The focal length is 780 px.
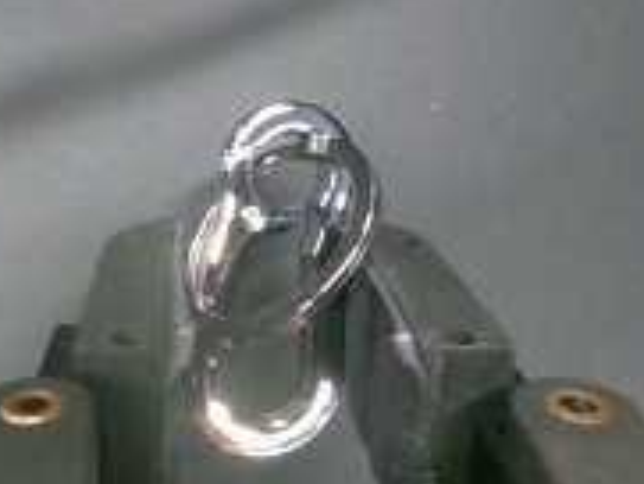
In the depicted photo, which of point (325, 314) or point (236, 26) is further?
point (236, 26)

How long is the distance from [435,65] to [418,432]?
0.077m

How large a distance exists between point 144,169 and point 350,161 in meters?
0.042

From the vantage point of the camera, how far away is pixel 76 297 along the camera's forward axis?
121 millimetres

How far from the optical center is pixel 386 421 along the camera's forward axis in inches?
3.53

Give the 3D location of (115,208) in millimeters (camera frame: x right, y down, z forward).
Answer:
(-34, -6, 123)

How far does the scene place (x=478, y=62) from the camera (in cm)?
14.1

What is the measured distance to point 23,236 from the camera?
11.9cm

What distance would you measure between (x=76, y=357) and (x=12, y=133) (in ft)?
0.198

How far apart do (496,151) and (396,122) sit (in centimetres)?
1.9

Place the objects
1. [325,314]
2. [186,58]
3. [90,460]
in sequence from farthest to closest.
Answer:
[186,58], [325,314], [90,460]

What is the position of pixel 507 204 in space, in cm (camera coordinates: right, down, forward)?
(3.1, -0.7, 14.2)

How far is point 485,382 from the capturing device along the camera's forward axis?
0.263 feet

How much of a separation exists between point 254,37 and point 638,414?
84 mm

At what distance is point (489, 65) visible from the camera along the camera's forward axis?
5.58 inches

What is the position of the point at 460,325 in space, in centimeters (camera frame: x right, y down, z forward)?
(1.4, 0.9, 8.3)

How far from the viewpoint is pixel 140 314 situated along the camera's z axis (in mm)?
80

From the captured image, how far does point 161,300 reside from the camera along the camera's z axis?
84 mm

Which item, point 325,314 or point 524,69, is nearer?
point 325,314

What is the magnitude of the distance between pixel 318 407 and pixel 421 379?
0.105 feet

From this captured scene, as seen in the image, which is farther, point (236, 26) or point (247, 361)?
point (236, 26)

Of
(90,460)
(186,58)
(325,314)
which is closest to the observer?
(90,460)

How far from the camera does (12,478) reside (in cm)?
5.9
